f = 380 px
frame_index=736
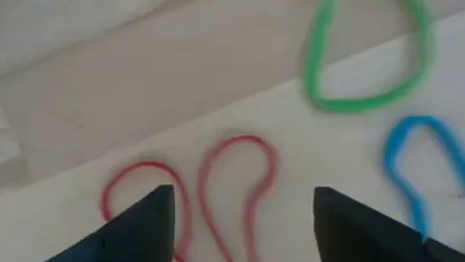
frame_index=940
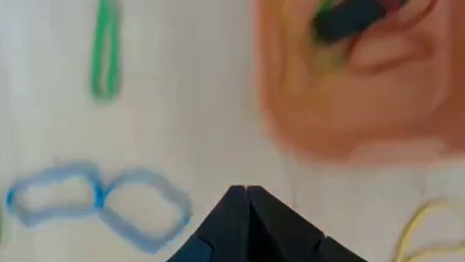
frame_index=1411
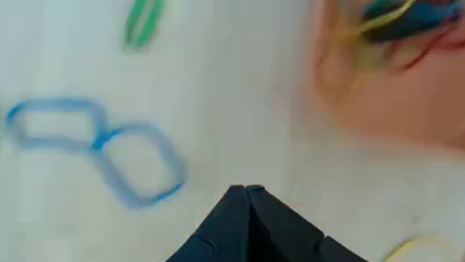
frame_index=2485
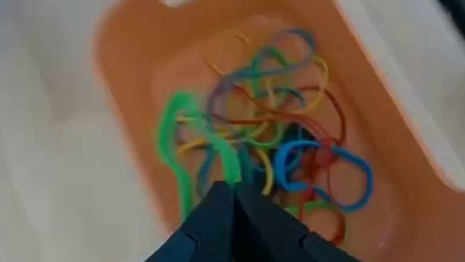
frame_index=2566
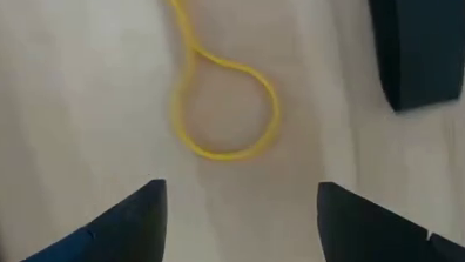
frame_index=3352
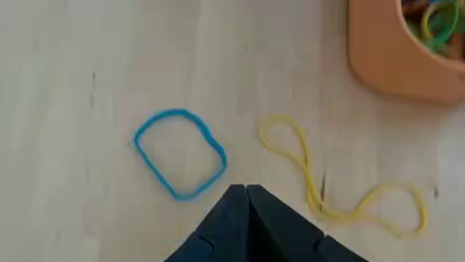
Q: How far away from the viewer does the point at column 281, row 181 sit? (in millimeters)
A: I'd say 261 mm.
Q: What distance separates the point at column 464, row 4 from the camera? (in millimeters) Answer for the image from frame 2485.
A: It's about 269 mm away.
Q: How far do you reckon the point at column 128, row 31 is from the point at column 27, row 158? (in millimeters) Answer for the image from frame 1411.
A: Best guess: 116 mm.
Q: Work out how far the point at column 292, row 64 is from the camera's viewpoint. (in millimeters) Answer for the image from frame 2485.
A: Approximately 257 mm.
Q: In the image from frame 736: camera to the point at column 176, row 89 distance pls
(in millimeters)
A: It's 158 mm away.
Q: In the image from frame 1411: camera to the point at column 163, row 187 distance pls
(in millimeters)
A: 262 mm or so.
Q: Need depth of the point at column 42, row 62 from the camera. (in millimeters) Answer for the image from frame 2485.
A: I'd say 275 mm.
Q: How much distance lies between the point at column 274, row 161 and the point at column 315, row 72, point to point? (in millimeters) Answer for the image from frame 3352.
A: Approximately 75 mm.
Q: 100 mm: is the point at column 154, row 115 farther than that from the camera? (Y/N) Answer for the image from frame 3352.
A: Y
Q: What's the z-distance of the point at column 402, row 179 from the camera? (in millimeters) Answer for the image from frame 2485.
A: The point at column 402, row 179 sits about 235 mm away.
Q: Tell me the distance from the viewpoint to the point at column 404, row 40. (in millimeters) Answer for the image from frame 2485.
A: I'd say 267 mm.
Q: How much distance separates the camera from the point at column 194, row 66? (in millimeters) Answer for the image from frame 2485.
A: About 263 mm from the camera.
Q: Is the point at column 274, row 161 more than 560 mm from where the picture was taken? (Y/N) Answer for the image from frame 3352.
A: N
